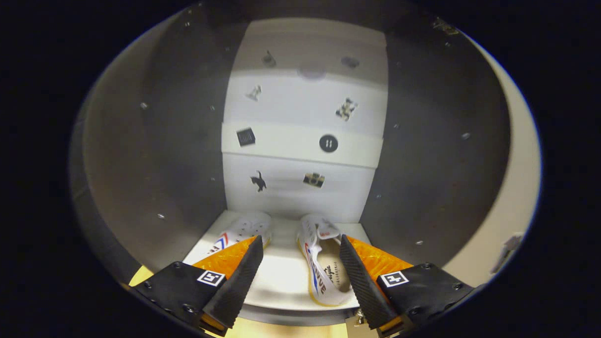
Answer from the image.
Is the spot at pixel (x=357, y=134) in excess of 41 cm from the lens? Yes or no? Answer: No
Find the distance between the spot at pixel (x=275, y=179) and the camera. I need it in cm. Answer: Depth: 34.1 cm.
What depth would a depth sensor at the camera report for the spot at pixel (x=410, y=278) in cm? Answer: 5.2 cm, roughly.
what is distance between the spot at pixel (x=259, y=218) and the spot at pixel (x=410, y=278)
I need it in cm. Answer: It's about 29.8 cm.
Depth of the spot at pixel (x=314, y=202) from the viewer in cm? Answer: I'd say 35.3 cm.
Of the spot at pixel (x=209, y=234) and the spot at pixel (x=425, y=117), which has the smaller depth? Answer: The spot at pixel (x=425, y=117) is closest.
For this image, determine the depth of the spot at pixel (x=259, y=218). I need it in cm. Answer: Depth: 30.8 cm.
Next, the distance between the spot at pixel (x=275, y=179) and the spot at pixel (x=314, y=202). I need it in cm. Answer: Around 10.4 cm.
